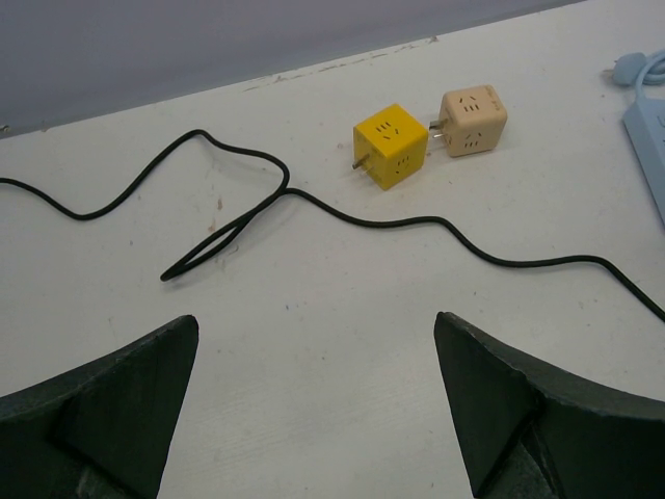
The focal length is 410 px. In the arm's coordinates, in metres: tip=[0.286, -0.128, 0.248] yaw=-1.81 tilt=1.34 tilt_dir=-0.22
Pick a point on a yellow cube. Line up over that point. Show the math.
Yellow cube: at (391, 145)
Spot straight below the gripper: (349, 408)
Error right in the image ≈ 0.050 m
Error up in the image ≈ 0.250 m
Image right, in the arm's axes = (cos(yaw), sin(yaw)) = (cos(-1.81), sin(-1.81)) = (-0.237, -0.972)
Image up, in the arm's axes = (-sin(yaw), cos(yaw)) = (0.972, -0.237)
Move = error right × image right + error up × image up = 0.050 × (-0.237, -0.972) + 0.250 × (0.972, -0.237) = (0.231, -0.108) m
Target = tip + move = (0.286, -0.128) + (0.231, -0.108) = (0.517, -0.236) m
Length of the move = √(0.231² + (-0.108)²) = 0.255 m
Lined up before moving (within 0.02 m)? 0.255 ≥ 0.02, so no
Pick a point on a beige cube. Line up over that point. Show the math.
Beige cube: at (474, 120)
Spot straight below the gripper: (349, 408)
Error right in the image ≈ 0.143 m
Error up in the image ≈ 0.284 m
Image right, in the arm's axes = (cos(yaw), sin(yaw)) = (cos(-1.81), sin(-1.81)) = (-0.237, -0.972)
Image up, in the arm's axes = (-sin(yaw), cos(yaw)) = (0.972, -0.237)
Move = error right × image right + error up × image up = 0.143 × (-0.237, -0.972) + 0.284 × (0.972, -0.237) = (0.242, -0.206) m
Target = tip + move = (0.286, -0.128) + (0.242, -0.206) = (0.528, -0.334) m
Length of the move = √(0.242² + (-0.206)²) = 0.318 m
Lined up before moving (within 0.02 m)? 0.318 ≥ 0.02, so no
